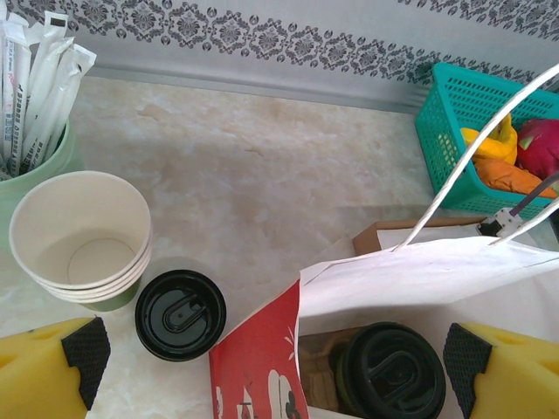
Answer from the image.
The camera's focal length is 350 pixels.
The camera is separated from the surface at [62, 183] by 25 centimetres.
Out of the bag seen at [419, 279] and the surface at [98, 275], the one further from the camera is the surface at [98, 275].
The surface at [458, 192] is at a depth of 52 centimetres.
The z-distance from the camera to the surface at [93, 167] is 42 centimetres.
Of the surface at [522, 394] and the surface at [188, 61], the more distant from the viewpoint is the surface at [188, 61].
